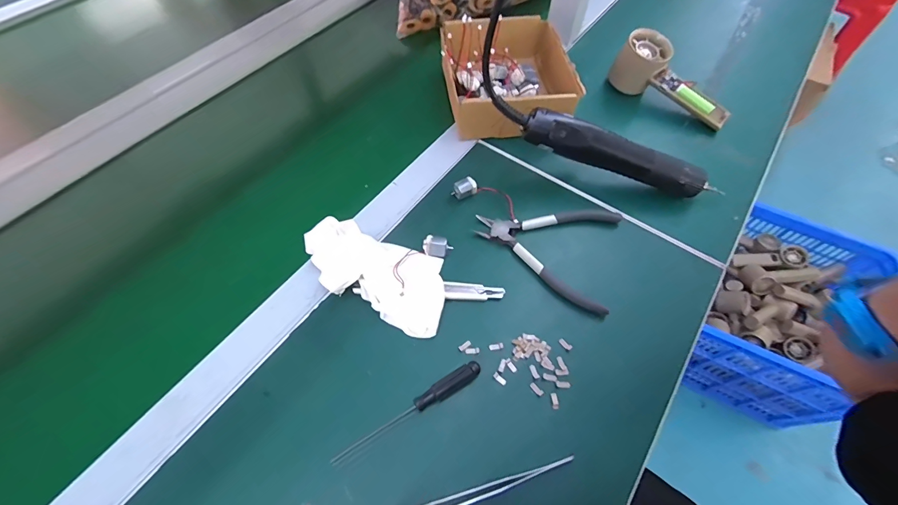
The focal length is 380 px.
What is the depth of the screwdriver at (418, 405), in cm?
30.6
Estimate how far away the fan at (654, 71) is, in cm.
49.7
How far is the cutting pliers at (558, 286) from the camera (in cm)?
39.6
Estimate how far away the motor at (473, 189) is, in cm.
41.7
